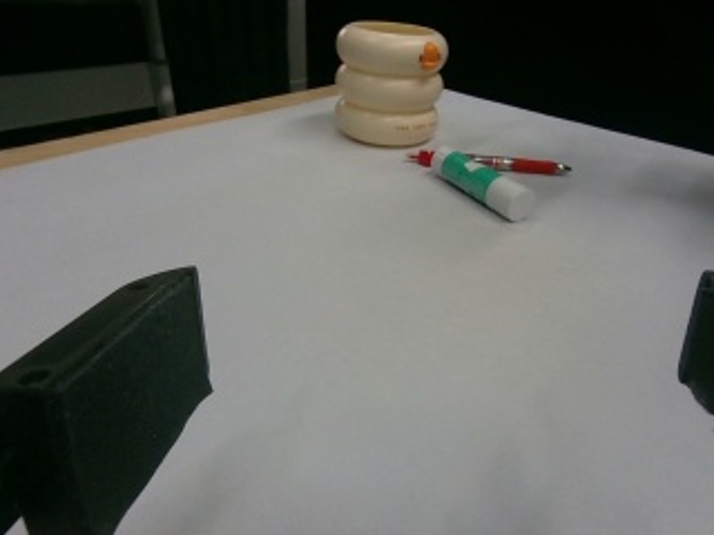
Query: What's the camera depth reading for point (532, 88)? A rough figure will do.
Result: 995 millimeters
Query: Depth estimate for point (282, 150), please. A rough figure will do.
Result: 442 millimeters
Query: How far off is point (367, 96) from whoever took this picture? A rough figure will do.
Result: 440 millimeters
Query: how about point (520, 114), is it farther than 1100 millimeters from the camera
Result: no
